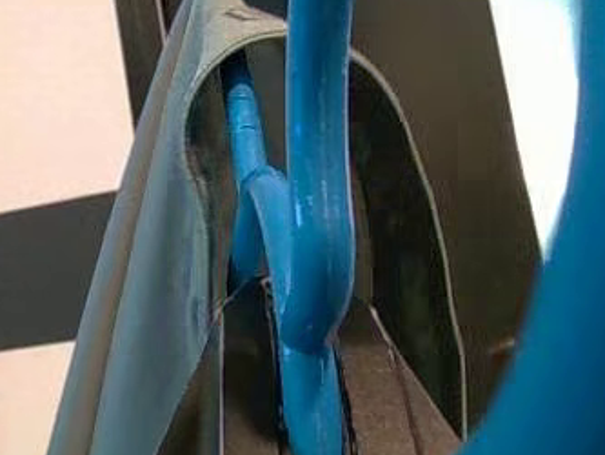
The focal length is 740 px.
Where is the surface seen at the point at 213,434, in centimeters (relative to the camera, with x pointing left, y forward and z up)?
(0.9, 7.2, -2.0)

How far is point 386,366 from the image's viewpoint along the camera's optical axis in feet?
0.25

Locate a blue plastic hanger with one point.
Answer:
(307, 139)

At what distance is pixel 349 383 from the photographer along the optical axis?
75 mm

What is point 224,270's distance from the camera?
5.02 inches

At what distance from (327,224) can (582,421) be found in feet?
0.09

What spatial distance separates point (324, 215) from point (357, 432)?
0.067ft

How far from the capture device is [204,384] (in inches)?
3.05

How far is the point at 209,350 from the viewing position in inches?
3.19

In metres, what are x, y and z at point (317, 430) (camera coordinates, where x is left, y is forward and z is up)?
(-0.001, 0.070, -0.019)

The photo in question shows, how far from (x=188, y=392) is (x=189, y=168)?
56 mm

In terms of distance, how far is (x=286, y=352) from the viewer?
0.08 m

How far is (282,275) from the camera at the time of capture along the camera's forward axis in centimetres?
8.0

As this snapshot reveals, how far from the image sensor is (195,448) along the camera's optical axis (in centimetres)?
7.2
